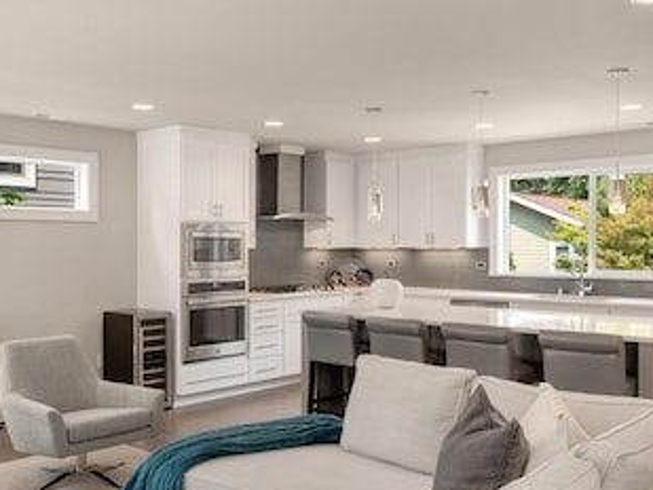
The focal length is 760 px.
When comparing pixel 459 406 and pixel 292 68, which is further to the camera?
pixel 292 68

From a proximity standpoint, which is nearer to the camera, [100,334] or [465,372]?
[465,372]

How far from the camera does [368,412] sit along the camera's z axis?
11.2ft

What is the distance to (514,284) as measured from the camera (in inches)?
318

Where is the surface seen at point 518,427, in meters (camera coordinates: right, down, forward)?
(0.59, 0.56, 2.33)

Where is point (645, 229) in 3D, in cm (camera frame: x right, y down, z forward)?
(298, -14, 731)

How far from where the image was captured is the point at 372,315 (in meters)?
5.18

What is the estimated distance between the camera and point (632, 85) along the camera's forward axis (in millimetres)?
5213

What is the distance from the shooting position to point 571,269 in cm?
773

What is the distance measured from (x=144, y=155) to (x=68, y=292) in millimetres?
1472

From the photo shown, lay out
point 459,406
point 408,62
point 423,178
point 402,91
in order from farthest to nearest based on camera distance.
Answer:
point 423,178 > point 402,91 > point 408,62 > point 459,406

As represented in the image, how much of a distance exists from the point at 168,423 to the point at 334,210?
3.50 metres

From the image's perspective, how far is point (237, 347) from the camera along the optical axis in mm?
7162

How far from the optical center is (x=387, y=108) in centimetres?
599

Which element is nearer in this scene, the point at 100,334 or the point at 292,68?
the point at 292,68

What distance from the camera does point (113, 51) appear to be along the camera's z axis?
418cm

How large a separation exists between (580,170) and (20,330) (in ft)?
17.9

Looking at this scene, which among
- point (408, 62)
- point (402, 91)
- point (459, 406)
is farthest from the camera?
point (402, 91)

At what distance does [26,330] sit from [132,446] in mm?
1619

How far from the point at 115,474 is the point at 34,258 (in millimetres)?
2412

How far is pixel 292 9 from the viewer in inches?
139

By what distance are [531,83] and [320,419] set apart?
2.74 m

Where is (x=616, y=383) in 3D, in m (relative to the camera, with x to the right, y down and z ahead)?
(1.53, 0.74, 4.08)
